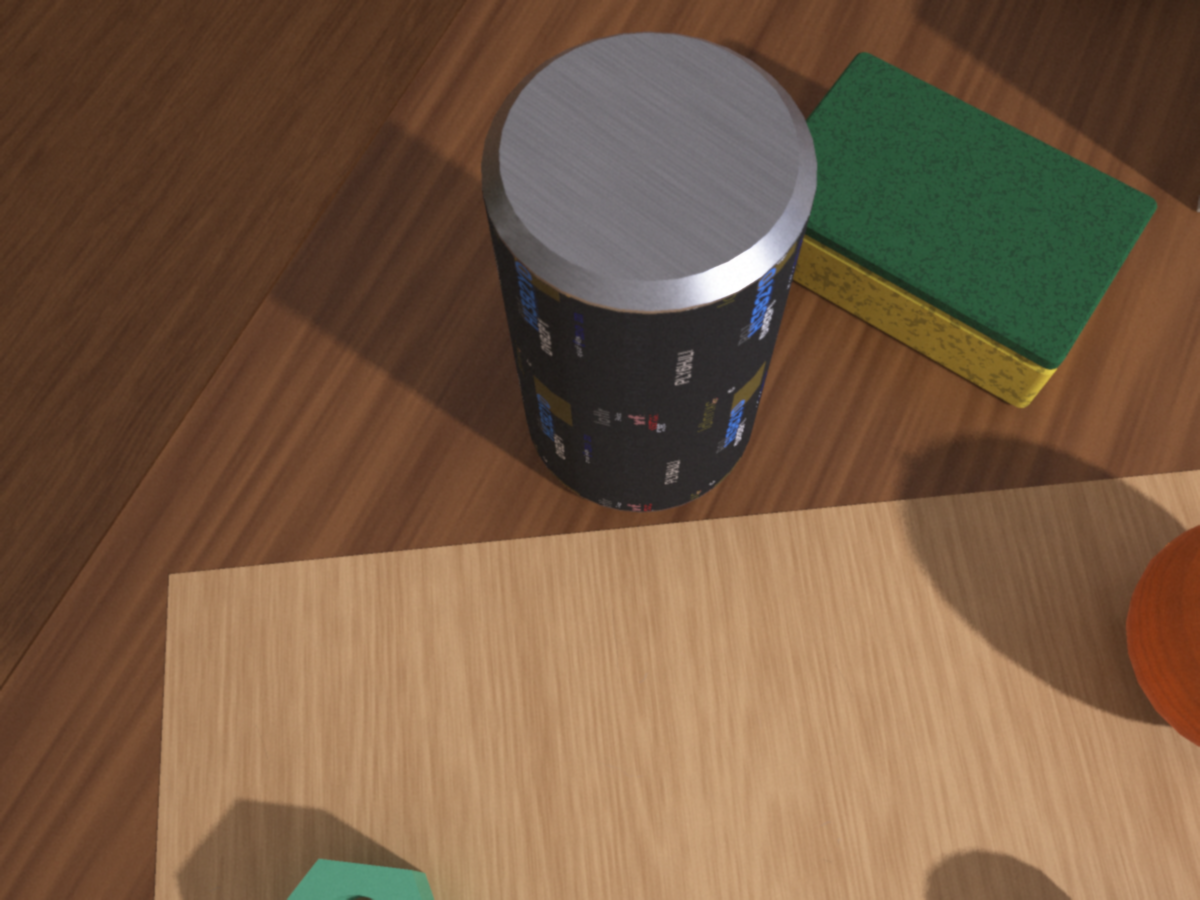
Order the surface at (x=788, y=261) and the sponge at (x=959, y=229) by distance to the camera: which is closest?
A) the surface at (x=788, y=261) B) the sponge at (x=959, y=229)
A)
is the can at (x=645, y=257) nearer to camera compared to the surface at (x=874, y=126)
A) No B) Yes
B)
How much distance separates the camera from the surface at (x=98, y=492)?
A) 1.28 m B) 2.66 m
A)
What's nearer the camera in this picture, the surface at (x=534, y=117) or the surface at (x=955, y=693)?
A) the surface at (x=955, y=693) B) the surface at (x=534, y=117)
B)
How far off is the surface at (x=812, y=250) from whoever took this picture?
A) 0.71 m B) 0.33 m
B)
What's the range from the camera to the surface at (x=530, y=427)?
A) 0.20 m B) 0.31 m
B)
